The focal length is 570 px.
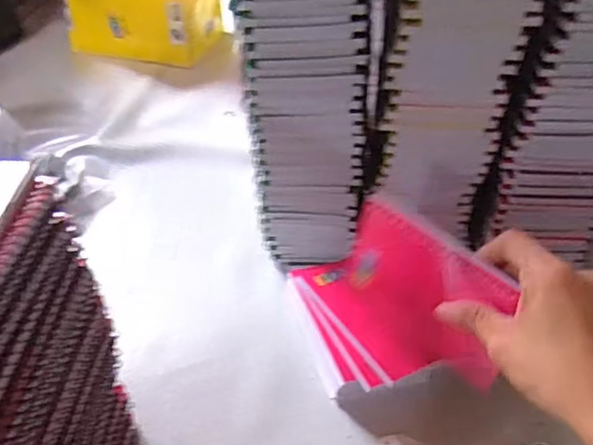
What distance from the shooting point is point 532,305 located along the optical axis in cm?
31.9

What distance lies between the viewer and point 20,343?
244 millimetres

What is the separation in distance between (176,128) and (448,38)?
0.434m

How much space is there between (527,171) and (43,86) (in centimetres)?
67.6

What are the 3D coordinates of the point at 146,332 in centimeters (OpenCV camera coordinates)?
(-13.2, 9.6, 48.7)

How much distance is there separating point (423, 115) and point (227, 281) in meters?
0.232

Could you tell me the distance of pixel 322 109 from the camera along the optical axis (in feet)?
1.508

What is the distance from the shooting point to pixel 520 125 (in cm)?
47.7

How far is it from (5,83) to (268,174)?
1.766 ft

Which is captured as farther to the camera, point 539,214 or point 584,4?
point 539,214

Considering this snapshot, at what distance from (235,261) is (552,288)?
0.325 meters

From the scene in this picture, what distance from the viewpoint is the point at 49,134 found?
727 millimetres

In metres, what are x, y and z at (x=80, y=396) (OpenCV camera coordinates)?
(-0.123, 0.099, 0.310)

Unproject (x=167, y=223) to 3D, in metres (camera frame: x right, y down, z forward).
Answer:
(-0.139, 0.002, 0.608)

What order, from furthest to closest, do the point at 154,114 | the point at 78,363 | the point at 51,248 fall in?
the point at 154,114
the point at 78,363
the point at 51,248

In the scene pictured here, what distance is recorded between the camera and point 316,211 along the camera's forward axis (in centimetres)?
53.1

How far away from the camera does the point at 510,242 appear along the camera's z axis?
13.41 inches

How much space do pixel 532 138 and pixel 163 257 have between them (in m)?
0.349

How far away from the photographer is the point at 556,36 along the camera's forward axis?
0.438m

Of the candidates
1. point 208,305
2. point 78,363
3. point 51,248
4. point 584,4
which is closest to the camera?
point 51,248

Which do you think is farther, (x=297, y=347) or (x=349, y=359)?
(x=297, y=347)

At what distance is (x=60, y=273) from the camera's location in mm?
285

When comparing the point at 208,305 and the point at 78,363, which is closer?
the point at 78,363
